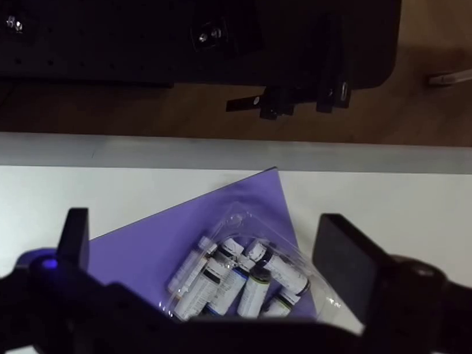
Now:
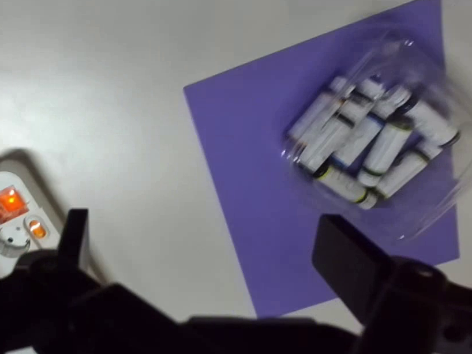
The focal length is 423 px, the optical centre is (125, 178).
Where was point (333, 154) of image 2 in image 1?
[207, 305]
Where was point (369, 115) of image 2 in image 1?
[234, 269]
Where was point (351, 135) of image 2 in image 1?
[220, 287]
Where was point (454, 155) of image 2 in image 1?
[314, 300]
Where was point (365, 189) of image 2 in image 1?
hidden
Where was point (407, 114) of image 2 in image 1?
[265, 267]
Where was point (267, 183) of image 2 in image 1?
hidden
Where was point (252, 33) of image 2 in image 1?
[127, 201]
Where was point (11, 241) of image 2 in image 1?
out of view
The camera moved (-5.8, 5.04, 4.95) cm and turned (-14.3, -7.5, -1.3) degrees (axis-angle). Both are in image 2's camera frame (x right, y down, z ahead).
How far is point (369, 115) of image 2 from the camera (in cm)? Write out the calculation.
Match in image 1: (234, 269)
Lens distortion: small
With the camera's turn undone = (234, 269) rotated by (14.3, 7.5, 1.3) degrees = (291, 167)
Shift in x = 291 - 369 = -78 px
Pixels from centre = 291 - 125 = 166 px
Depth = (focal length × move right - pixels from centre × move ahead) / shift = (423 × (-5.8) - 166 × 4.95) / (-78) = (-2453.4 - 821.7) / (-78) = -3275.1 / (-78) = 42.0 cm
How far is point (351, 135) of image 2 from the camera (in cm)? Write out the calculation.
Match in image 1: (220, 287)
Lens distortion: small
With the camera's turn undone = (220, 287) rotated by (14.3, 7.5, 1.3) degrees = (275, 184)
Shift in x = 275 - 351 = -76 px
Pixels from centre = 275 - 125 = 150 px
Depth = (focal length × move right - pixels from centre × move ahead) / shift = (423 × (-5.8) - 150 × 4.95) / (-76) = (-2453.4 - 742.5) / (-76) = -3195.9 / (-76) = 42.1 cm
